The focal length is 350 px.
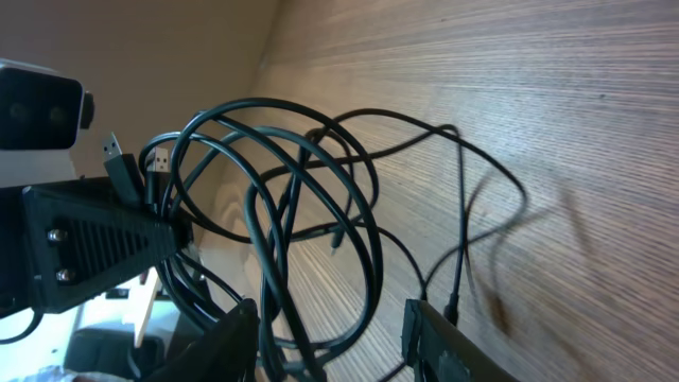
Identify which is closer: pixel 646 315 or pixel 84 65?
pixel 646 315

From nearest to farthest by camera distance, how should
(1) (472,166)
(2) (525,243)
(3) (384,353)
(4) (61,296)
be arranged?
(4) (61,296)
(2) (525,243)
(1) (472,166)
(3) (384,353)

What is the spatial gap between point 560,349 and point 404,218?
157 millimetres

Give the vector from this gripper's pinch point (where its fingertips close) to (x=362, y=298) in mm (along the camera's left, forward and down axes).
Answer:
(-27, 252, 75)

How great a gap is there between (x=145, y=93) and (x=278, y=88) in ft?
1.03

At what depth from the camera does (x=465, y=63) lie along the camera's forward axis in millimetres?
304

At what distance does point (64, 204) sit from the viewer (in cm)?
16.1

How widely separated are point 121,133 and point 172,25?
0.853 feet

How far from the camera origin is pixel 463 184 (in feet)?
0.91

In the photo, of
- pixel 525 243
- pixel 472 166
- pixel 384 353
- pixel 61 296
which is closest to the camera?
pixel 61 296

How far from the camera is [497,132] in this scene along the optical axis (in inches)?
10.36

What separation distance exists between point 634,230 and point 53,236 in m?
0.29

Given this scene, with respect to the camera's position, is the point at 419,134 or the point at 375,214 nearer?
the point at 419,134

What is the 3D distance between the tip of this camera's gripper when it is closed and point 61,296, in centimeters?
15.3

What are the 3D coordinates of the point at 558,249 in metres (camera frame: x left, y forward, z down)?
(-0.137, 0.210, 0.037)

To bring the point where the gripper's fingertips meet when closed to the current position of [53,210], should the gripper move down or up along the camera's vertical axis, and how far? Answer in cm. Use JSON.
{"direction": "up", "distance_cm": 2.5}

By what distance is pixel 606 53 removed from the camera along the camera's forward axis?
213 mm

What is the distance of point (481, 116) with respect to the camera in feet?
0.91

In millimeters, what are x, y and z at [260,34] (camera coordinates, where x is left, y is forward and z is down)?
(180, 816, -371)

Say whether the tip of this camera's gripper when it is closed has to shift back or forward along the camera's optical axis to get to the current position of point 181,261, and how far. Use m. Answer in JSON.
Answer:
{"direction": "forward", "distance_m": 0.073}

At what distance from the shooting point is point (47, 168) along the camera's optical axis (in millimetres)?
190

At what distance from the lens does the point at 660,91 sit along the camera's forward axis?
0.19 m

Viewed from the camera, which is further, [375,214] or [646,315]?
[375,214]

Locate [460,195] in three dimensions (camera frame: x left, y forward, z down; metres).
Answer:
(-0.101, 0.277, 0.005)

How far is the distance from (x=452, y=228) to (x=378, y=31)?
0.923 feet

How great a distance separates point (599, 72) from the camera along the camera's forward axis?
0.21 m

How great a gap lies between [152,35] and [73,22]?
13.4 cm
